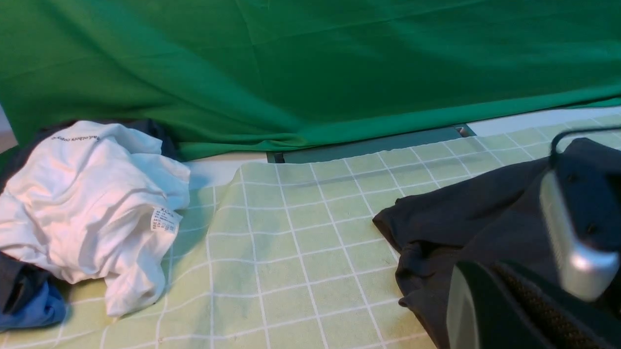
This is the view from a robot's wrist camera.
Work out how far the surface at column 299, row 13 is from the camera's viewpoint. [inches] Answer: Approx. 21.7 in
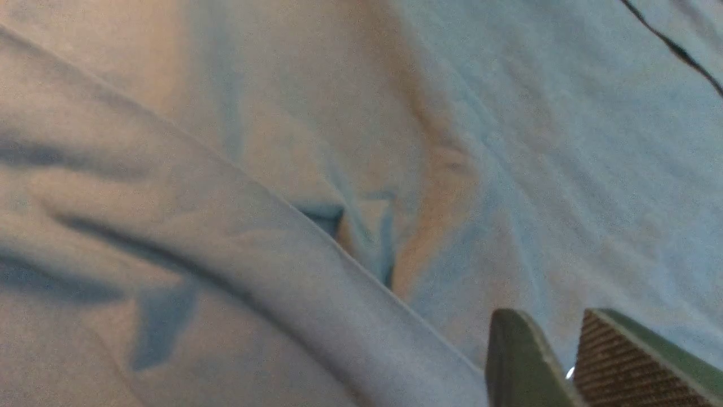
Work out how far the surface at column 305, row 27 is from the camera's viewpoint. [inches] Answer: Approx. 10.7 in
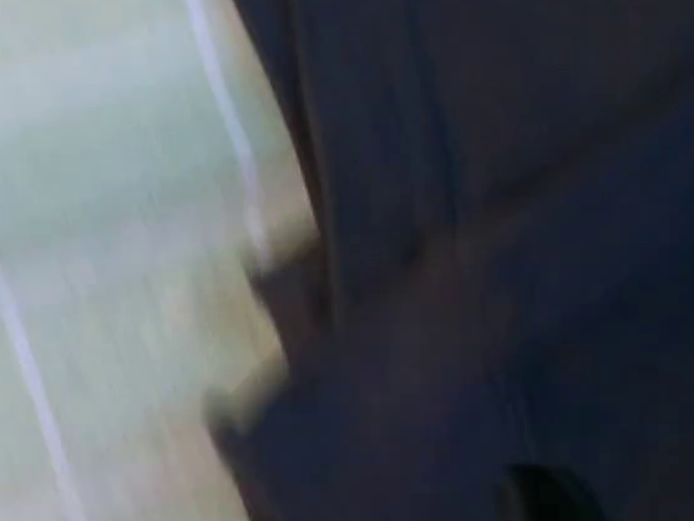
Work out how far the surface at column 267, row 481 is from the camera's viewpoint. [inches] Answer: Approx. 8.6 in
